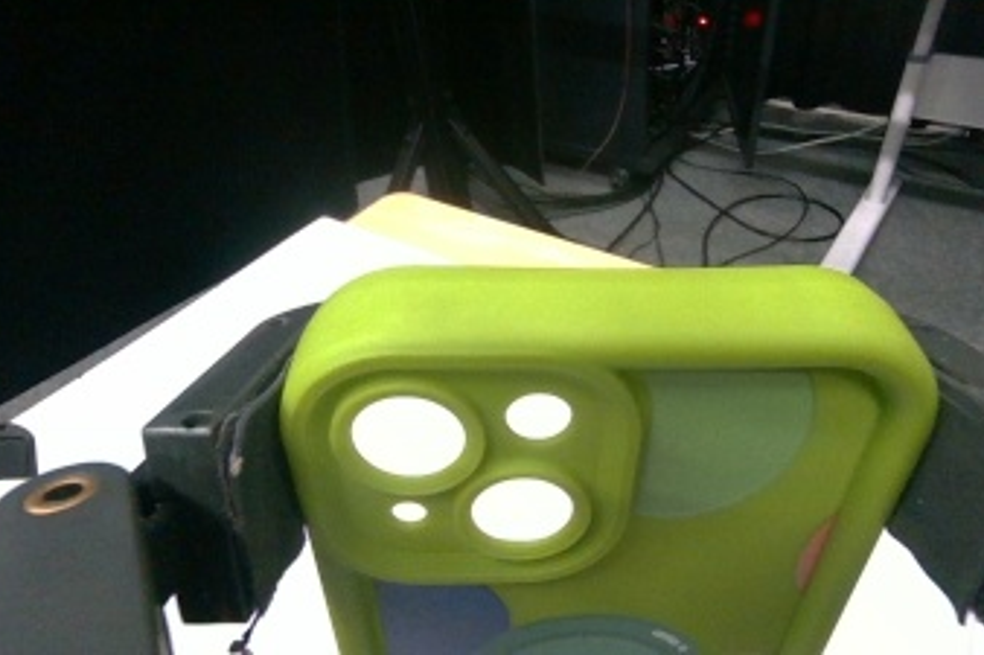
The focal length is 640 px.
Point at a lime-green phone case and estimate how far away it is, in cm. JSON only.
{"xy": [604, 446], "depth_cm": 7.2}
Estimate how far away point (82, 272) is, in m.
1.048
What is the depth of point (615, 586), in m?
0.085
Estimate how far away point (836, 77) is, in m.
1.960
